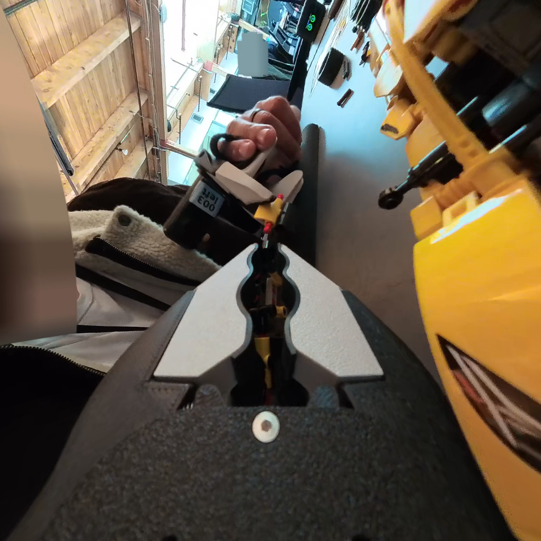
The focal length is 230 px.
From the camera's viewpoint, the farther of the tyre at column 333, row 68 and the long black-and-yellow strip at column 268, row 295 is the tyre.
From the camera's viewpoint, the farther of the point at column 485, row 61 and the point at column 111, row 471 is the point at column 485, row 61.
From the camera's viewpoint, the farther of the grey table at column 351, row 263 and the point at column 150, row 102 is the point at column 150, row 102.
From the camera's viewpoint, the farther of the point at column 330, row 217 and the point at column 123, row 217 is the point at column 123, row 217.
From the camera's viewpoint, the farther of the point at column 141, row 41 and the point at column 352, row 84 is the point at column 141, row 41.
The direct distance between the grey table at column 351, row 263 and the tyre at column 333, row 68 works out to 35.2cm.
